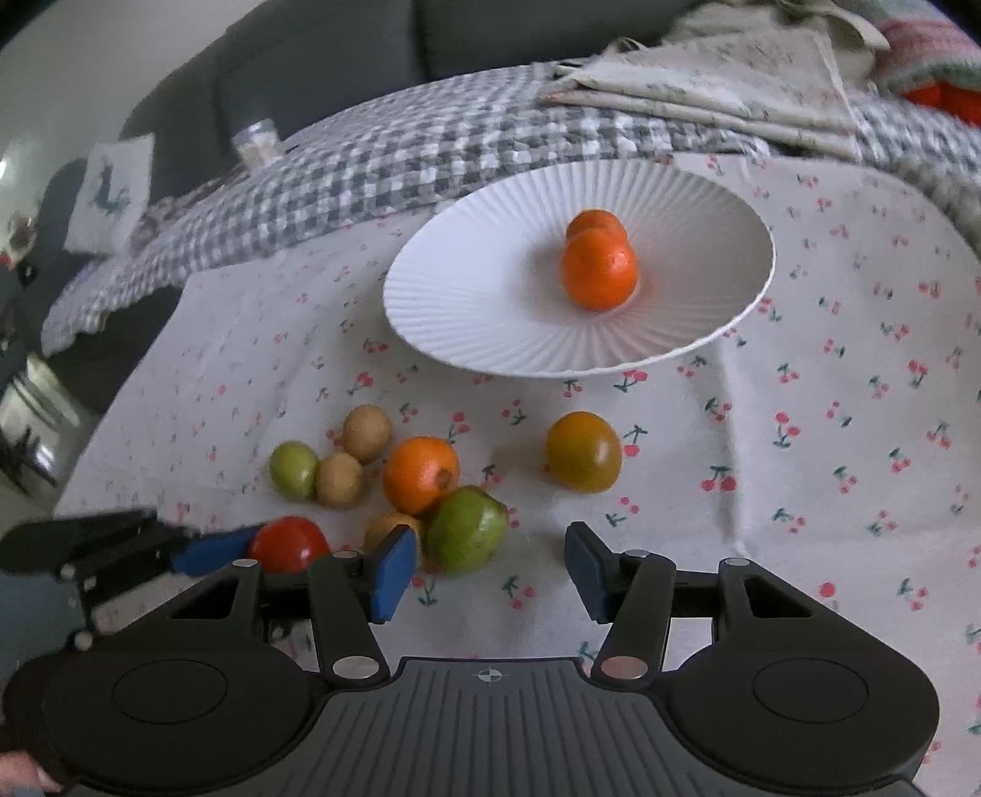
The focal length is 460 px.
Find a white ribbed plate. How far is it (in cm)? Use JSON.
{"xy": [475, 294], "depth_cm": 25.4}
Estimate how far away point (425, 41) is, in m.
0.67
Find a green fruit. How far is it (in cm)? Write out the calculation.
Position in the image: (468, 526)
Endpoints: (440, 568), (489, 495)
Span in the image = sqrt((489 - 440)^2 + (568 - 495)^2) = 88 px
Physical span: about 3.2 cm
Distance from the camera = focal length * physical span / span in the image = 460 * 3.2 / 88 = 16.7 cm
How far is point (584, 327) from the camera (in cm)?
22.2
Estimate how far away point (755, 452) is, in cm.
16.2
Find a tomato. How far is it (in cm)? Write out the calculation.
Position in the image: (584, 458)
Endpoints: (584, 411), (584, 492)
Span in the image = 492 - 411 = 81 px
Physical span: about 3.0 cm
Distance from the camera = focal length * physical span / span in the image = 460 * 3.0 / 81 = 17.0 cm
